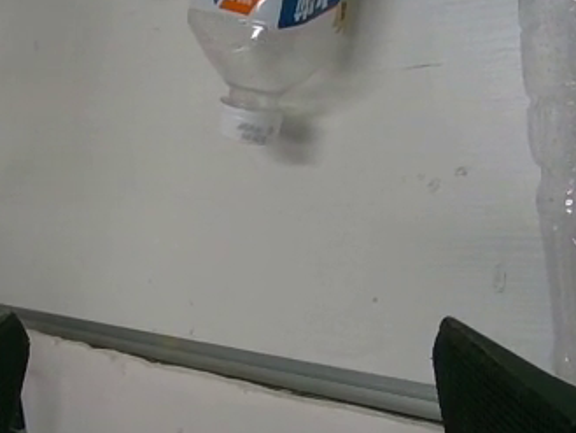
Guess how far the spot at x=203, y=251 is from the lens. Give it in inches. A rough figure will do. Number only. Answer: 17
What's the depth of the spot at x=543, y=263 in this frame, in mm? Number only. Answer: 303
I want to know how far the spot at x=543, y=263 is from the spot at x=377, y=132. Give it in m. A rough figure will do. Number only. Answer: 0.10
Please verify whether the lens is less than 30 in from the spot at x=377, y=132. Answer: Yes
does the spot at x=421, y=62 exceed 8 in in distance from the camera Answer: Yes
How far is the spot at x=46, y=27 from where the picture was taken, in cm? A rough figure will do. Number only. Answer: 48
